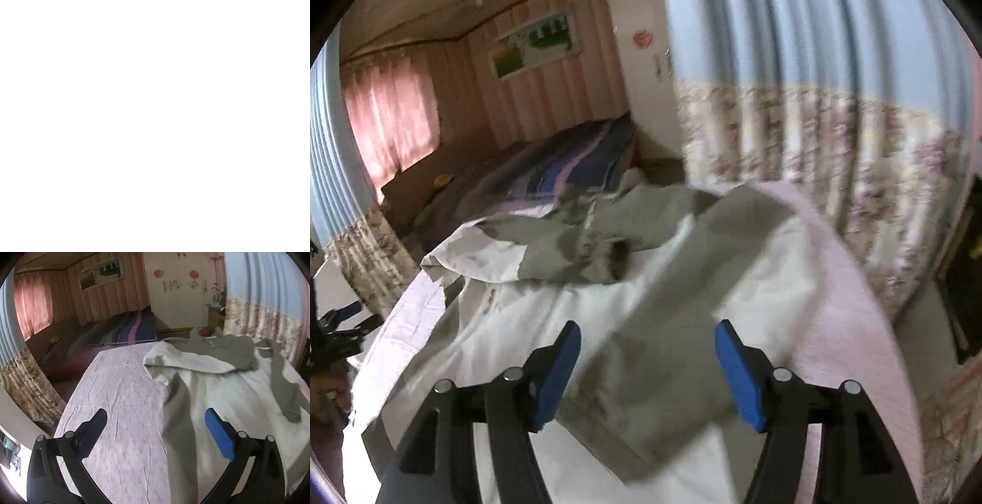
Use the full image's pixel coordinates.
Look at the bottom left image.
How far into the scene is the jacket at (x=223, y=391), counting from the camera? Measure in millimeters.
Around 283 mm
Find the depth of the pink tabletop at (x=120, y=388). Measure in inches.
Around 14.1 in
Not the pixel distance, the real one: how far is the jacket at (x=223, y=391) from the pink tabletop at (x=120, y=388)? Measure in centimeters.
Around 29.9 cm
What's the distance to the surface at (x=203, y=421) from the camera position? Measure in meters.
Around 0.234 m
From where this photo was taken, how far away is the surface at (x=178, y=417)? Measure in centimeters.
Around 24.5 cm
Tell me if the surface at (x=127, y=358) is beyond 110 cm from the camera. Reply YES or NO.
NO
